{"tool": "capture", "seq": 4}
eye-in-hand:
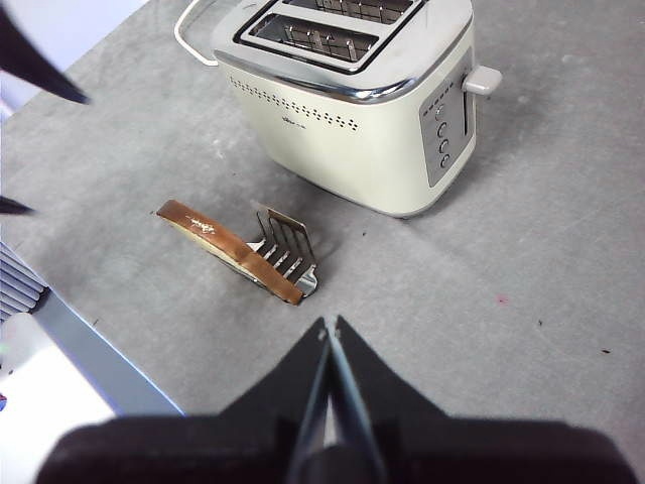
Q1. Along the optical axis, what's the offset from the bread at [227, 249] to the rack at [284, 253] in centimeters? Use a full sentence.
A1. The rack at [284, 253] is farther from the camera than the bread at [227, 249] by 14.0 cm.

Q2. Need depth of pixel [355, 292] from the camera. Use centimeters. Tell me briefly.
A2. Pixel [355, 292] is at a depth of 46.6 cm.

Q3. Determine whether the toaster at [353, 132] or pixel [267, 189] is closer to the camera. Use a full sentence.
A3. Checking the toaster at [353, 132] against pixel [267, 189], the one with less depth is the toaster at [353, 132].

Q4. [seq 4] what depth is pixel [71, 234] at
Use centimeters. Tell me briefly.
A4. From the lens, pixel [71, 234] is about 62.8 cm away.

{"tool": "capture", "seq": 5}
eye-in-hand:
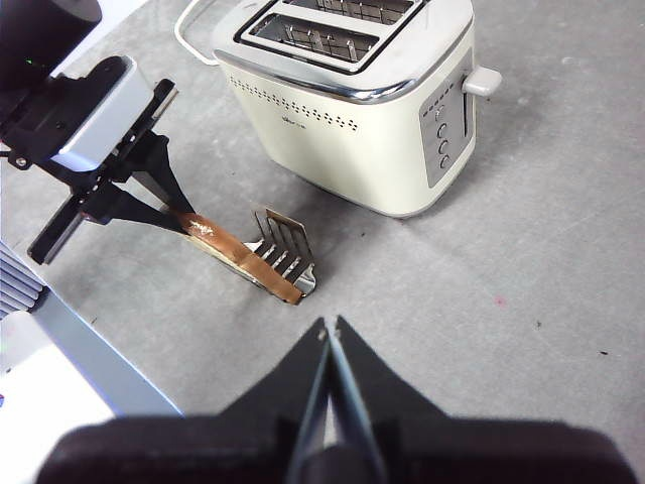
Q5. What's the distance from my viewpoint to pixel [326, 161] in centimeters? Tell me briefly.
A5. The z-distance from the camera to pixel [326, 161] is 46.8 cm.

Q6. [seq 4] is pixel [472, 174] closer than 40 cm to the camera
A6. No

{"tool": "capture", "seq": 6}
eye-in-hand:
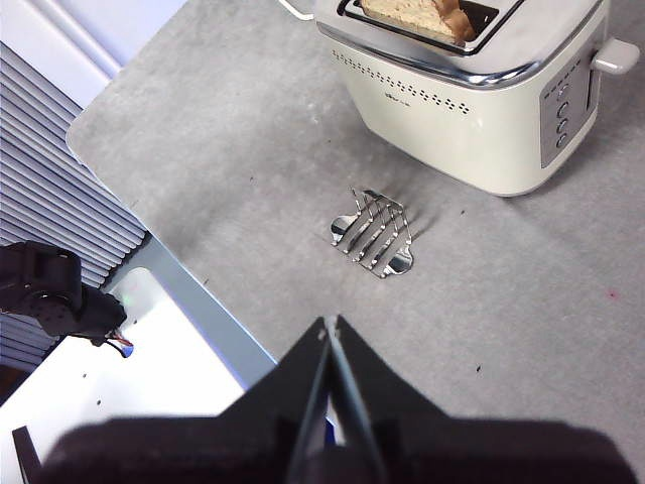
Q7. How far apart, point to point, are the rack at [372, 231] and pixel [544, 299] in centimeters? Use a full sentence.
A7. As the crow flies, the rack at [372, 231] to pixel [544, 299] is 19.1 cm.

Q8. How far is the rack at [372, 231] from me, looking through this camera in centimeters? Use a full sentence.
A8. The rack at [372, 231] appears at a camera distance of 52.2 cm.

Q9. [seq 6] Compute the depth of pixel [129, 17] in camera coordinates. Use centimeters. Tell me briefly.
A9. Looking through the camera, pixel [129, 17] is about 131.7 cm away.

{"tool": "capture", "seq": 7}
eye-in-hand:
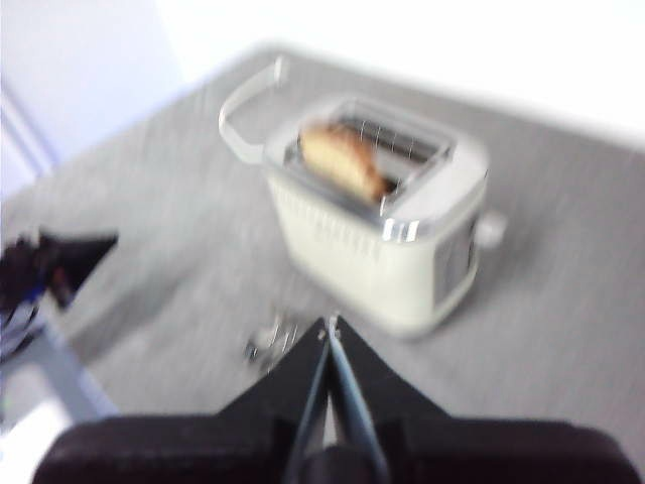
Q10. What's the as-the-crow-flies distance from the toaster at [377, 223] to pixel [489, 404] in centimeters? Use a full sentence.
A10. The distance from the toaster at [377, 223] to pixel [489, 404] is 22.8 cm.

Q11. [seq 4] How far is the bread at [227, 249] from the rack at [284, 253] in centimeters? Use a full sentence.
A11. The rack at [284, 253] lies at a distance from the bread at [227, 249] of about 14.4 cm.

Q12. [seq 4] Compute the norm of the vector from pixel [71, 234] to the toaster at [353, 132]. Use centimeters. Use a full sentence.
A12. The 3D distance between pixel [71, 234] and the toaster at [353, 132] comes to 45.0 cm.

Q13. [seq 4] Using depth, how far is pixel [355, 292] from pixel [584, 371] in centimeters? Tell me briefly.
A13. The Euclidean distance from pixel [355, 292] to pixel [584, 371] measures 21.1 cm.

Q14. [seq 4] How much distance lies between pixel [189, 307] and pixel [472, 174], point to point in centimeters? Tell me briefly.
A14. Straight-line distance, pixel [189, 307] to pixel [472, 174]: 35.0 cm.

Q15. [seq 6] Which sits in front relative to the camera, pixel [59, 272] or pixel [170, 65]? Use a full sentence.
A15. When pixel [59, 272] and pixel [170, 65] are compared by distance to the camera, the closer is pixel [59, 272].

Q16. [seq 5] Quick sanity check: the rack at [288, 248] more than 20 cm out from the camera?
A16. Yes

